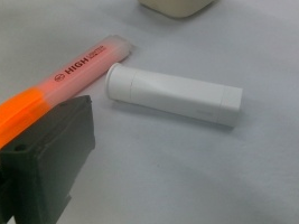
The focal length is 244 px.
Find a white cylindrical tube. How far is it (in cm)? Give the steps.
Location: (175, 93)
Opposite edges: (106, 82), (240, 108)
Size in pixels = sqrt((240 - 106)^2 + (108 - 82)^2) = 136 px
Physical size: about 8.7 cm
Distance = focal length * physical size / size in pixels = 244 * 8.7 / 136 = 15.6 cm
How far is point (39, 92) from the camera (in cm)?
16.7
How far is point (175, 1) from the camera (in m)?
0.225
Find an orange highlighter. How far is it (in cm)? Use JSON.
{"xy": [62, 84], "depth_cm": 17.2}
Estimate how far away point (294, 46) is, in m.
0.209
